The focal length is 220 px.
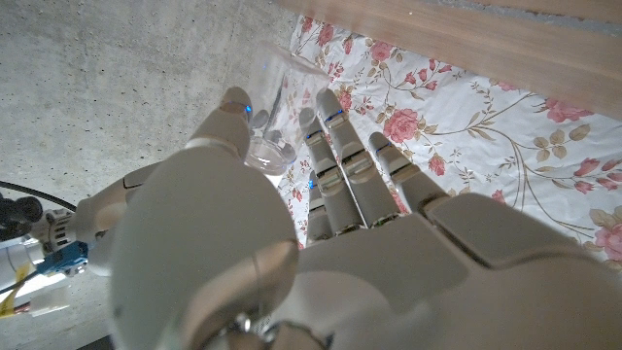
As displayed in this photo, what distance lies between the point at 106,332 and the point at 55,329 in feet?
0.747

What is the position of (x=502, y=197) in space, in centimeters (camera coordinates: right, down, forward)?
(37.8, 3.1, 41.8)

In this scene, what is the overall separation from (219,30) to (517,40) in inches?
29.12

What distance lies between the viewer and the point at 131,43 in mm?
579

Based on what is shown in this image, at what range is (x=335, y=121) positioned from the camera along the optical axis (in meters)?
0.133

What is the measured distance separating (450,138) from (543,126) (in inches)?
5.38

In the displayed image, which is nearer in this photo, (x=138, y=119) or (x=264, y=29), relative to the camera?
(x=138, y=119)

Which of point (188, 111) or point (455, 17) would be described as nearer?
point (455, 17)

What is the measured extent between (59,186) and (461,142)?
1.081 meters

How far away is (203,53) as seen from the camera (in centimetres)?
69.6

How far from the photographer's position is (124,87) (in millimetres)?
618

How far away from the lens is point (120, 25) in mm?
549

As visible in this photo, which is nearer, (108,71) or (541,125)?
(541,125)

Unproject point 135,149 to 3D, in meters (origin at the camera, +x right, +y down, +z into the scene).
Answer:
(-0.568, -0.095, 0.718)

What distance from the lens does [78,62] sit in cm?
53.7

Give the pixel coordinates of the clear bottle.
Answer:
(272, 118)

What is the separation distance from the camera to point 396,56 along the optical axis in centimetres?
53.7

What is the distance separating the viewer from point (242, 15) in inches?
27.78
